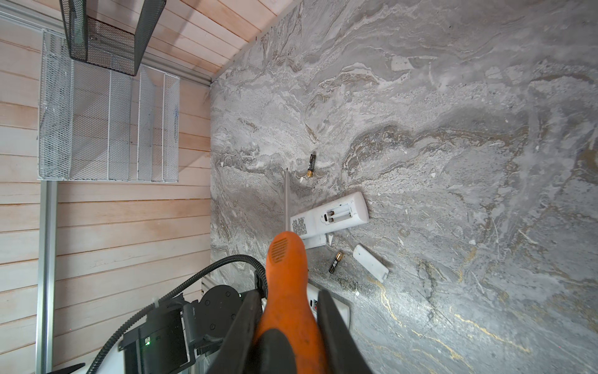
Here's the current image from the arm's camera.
Estimate depth: the spot at pixel (453, 51). (Unit: cm) 26.6 cm
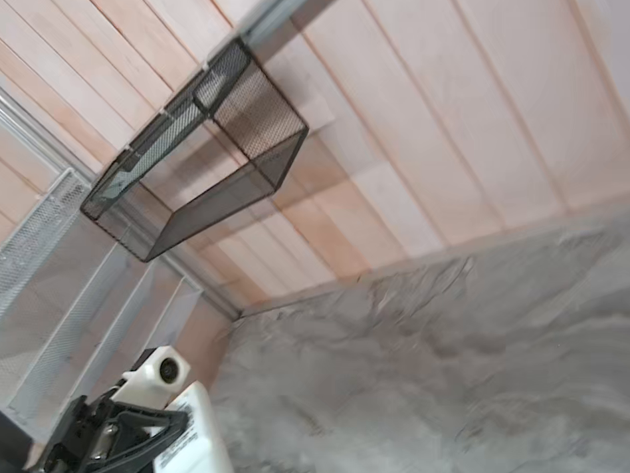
Estimate depth: the spot at pixel (513, 55). (Unit: cm) 49.6 cm
